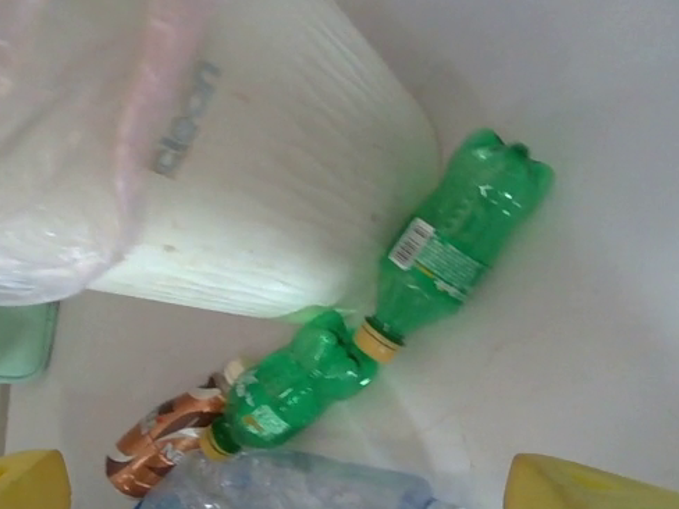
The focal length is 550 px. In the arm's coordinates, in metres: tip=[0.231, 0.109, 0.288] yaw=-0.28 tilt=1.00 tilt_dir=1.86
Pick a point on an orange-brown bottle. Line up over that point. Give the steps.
Orange-brown bottle: at (164, 437)
Where the gripper would land: (613, 470)
Gap right in the picture: about -0.321 m
Gap up in the picture: about 0.025 m
Picture right, in the arm's axes = (cos(yaw), sin(yaw)) = (cos(-0.28), sin(-0.28)) = (0.961, -0.276)
Picture up, in the arm's axes = (-sin(yaw), cos(yaw)) = (0.276, 0.961)
Move = gap right * picture right + gap up * picture up = -0.321 * (0.961, -0.276) + 0.025 * (0.276, 0.961) = (-0.302, 0.113) m
Target = tip + move = (0.231, 0.109) + (-0.302, 0.113) = (-0.071, 0.222) m
Distance to move = sqrt((-0.302)^2 + 0.113^2) = 0.322 m
Already lined up (within 0.02 m)? 0.322 >= 0.02, so no
